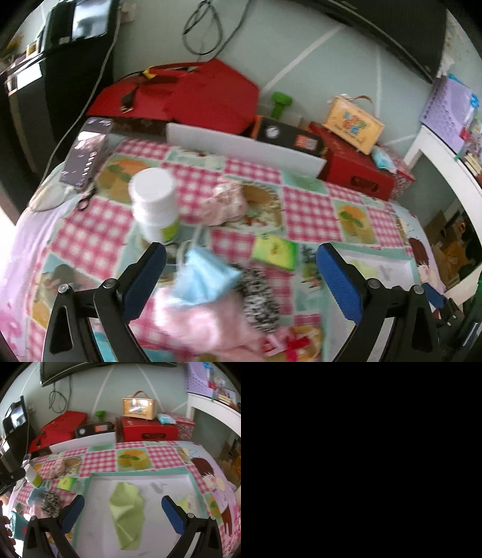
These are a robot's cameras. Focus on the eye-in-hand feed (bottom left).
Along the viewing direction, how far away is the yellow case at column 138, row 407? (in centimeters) 46.1 centimeters
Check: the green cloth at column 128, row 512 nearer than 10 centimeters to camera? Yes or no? No
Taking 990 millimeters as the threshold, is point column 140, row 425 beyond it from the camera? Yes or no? No
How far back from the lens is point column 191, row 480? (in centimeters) 21.2 centimeters
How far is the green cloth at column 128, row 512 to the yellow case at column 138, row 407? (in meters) 0.545 meters
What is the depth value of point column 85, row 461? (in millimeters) 326 millimeters
